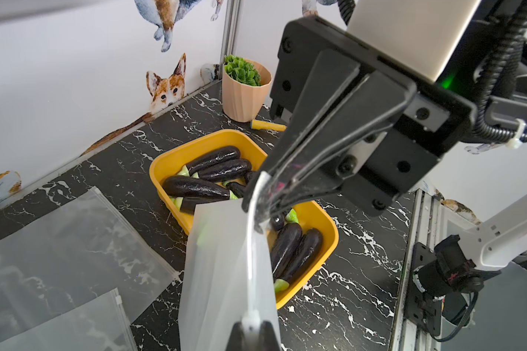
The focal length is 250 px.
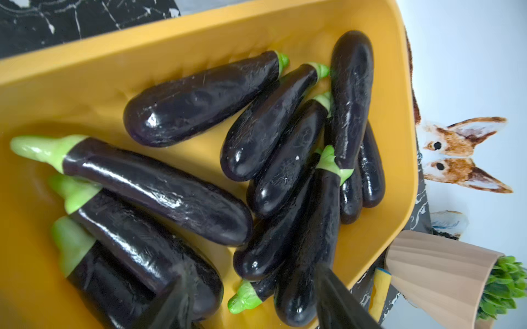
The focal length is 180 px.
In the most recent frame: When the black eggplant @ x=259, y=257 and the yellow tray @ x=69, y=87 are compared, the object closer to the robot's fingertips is the black eggplant.
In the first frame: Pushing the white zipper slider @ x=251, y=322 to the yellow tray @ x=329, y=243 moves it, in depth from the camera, farther
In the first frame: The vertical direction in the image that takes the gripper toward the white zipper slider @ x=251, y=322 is up.
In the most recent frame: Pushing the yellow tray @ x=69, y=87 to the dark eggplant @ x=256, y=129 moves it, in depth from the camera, farther
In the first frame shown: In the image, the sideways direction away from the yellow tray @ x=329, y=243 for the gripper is left.
